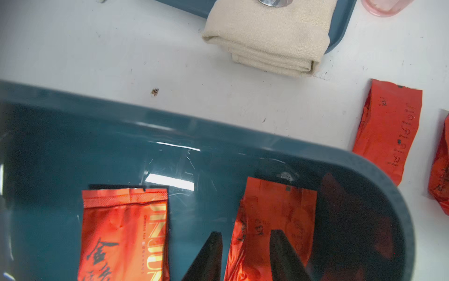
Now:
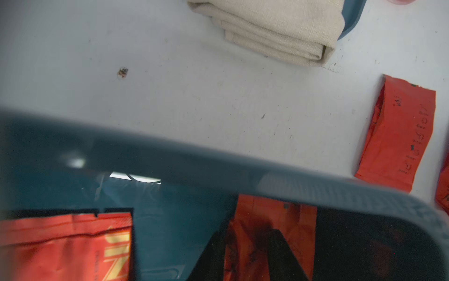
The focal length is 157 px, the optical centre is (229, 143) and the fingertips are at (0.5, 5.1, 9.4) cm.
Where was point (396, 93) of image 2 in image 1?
[382, 94]
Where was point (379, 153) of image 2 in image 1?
[368, 148]
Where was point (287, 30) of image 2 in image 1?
[279, 51]
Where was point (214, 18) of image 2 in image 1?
[223, 46]
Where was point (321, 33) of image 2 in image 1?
[307, 51]
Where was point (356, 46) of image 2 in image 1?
[345, 56]
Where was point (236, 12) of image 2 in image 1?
[238, 41]
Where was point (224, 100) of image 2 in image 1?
[232, 109]
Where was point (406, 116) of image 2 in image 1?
[392, 114]
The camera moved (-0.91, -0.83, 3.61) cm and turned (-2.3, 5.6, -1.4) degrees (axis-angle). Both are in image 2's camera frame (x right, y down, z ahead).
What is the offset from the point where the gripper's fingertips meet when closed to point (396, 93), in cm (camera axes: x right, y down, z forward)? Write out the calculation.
Same point in image 1: (382, 94)
Lens distortion: small
With the camera's turn undone = (382, 94) rotated by (2.3, -5.6, 1.4) degrees = (357, 95)
Shift in x = 357 − 396 = -39 px
Pixels from centre = 357 − 229 = 128 px
Depth = (focal length × move right − pixels from centre × move ahead) / shift = (157 × (-0.91) − 128 × 3.61) / (-39) = (-142.87 − 462.08) / (-39) = -604.95 / (-39) = 15.5 cm
Right of the camera ≈ 16.6 cm
Down from the camera ≈ -4.7 cm
From the fingertips = (right, down, depth) − fingertips = (16.6, -4.7, 15.5) − (0.5, 5.1, 9.4) = (16.1, -9.8, 6.1) cm
Between the fingers? no
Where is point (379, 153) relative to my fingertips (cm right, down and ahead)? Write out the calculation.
Same point in image 1: (368, 148)
Lens distortion: small
With the camera's turn undone = (368, 148) rotated by (2.3, -5.6, 1.4) degrees = (343, 145)
Shift in x = 343 − 379 = -36 px
Pixels from centre = 343 − 229 = 114 px
Depth = (focal length × move right − pixels from centre × move ahead) / shift = (157 × (-0.91) − 114 × 3.61) / (-36) = (-142.87 − 411.54) / (-36) = -554.41 / (-36) = 15.4 cm
Right of the camera = (x − centre x) × depth / focal length = (379 − 229) × 15.4 / 157 = 14.7 cm
Down from the camera = (y − centre y) × depth / focal length = (153 − 143) × 15.4 / 157 = 1.0 cm
From the fingertips = (right, down, depth) − fingertips = (14.7, 1.0, 15.4) − (0.5, 5.1, 9.4) = (14.2, -4.1, 6.0) cm
Between the fingers? no
